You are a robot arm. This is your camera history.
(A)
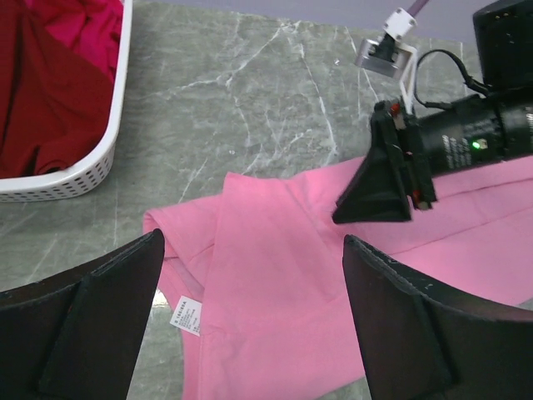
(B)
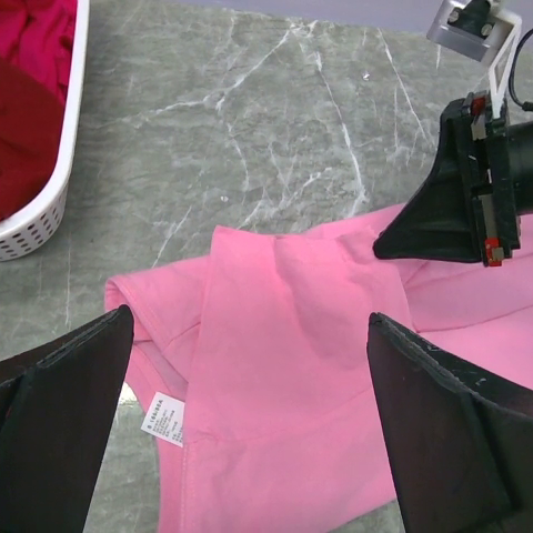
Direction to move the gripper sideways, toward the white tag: left.
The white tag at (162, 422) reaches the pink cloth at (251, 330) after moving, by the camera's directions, 7 centimeters to the right, 7 centimeters up and 4 centimeters forward.
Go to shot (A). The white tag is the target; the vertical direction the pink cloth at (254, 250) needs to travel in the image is down.
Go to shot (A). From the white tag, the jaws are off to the right as seen in the photo.
